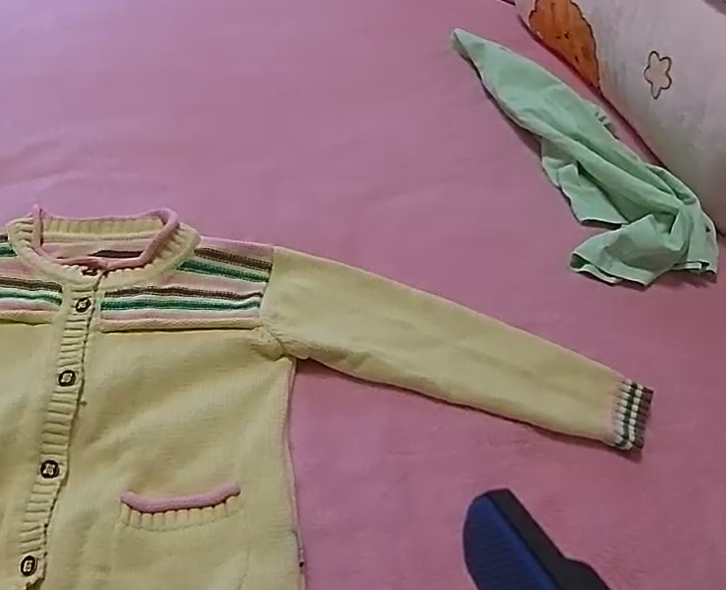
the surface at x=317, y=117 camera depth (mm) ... 706
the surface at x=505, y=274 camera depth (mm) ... 572
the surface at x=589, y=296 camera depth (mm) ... 571
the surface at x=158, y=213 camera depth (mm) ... 517
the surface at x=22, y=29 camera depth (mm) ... 773
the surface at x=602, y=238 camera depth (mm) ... 599
